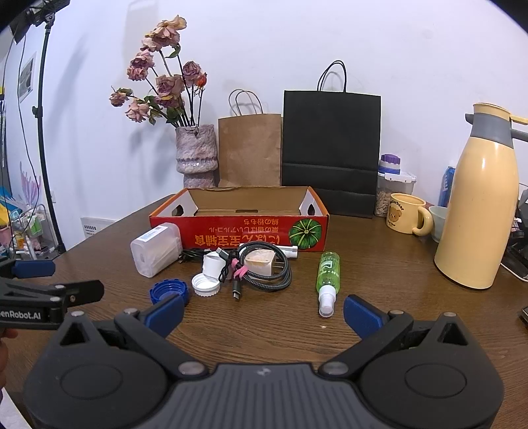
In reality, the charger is 4.1 cm wide.
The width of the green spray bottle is 3.3 cm.
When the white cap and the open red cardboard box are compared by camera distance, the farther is the open red cardboard box.
